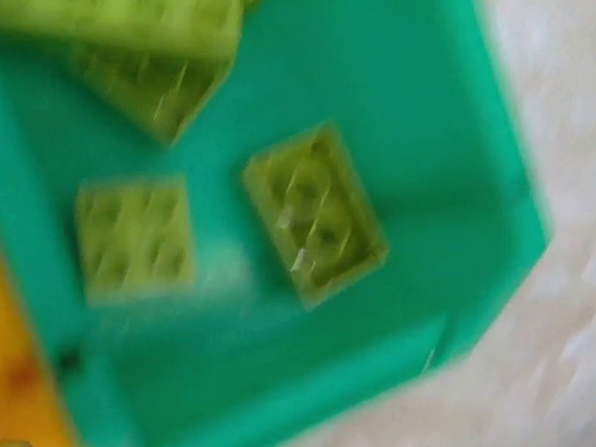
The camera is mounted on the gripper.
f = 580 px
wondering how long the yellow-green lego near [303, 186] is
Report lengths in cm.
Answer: Roughly 4.9 centimetres
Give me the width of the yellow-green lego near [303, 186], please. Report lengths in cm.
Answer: Roughly 3.3 centimetres
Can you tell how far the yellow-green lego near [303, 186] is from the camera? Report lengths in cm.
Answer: Roughly 18.2 centimetres
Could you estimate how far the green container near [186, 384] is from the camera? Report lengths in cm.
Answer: Roughly 17.6 centimetres
